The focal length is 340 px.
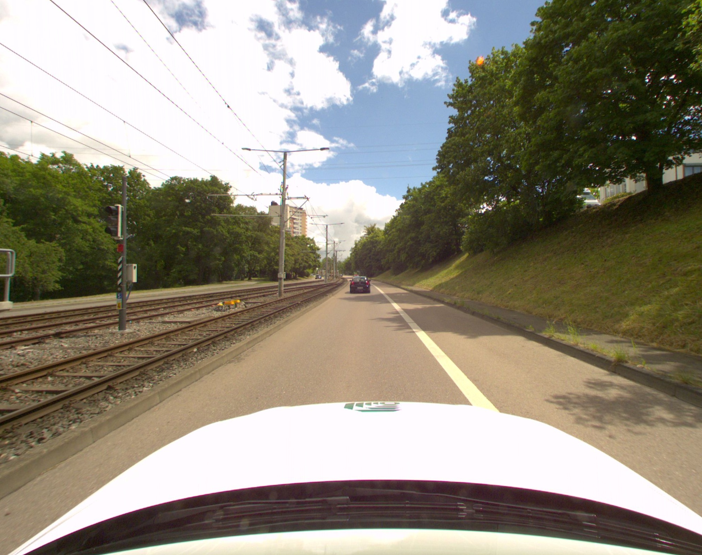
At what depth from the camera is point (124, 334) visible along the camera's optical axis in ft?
30.5

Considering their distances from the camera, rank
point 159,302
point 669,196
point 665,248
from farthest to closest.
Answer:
point 159,302 → point 669,196 → point 665,248

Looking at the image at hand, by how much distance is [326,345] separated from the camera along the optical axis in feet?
24.6

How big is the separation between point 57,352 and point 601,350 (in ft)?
34.5

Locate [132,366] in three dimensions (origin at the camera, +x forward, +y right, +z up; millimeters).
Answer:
(6413, -3918, -1576)

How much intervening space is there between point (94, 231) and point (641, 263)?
55.3 metres

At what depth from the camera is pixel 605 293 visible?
876 centimetres

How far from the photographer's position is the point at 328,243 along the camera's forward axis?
63.2m

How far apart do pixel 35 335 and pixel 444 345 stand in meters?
10.8

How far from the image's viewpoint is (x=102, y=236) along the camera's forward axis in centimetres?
5077

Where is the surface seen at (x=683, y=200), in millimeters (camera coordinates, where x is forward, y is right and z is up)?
(12601, 12981, 2967)

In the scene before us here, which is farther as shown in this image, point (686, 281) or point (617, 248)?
point (617, 248)

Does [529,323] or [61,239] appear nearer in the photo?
[529,323]

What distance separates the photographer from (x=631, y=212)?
48.8 ft

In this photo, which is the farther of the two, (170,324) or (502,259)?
(502,259)

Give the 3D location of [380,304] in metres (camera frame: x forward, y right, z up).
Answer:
(17.76, 1.64, -1.36)

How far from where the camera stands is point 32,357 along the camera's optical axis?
6.90 m

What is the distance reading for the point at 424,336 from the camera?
8284 mm

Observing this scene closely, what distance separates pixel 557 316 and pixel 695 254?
3.45 meters

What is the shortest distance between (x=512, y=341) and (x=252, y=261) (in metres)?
73.6

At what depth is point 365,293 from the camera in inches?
1130

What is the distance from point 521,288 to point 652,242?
4.46 metres

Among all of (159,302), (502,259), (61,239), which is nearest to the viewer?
(159,302)
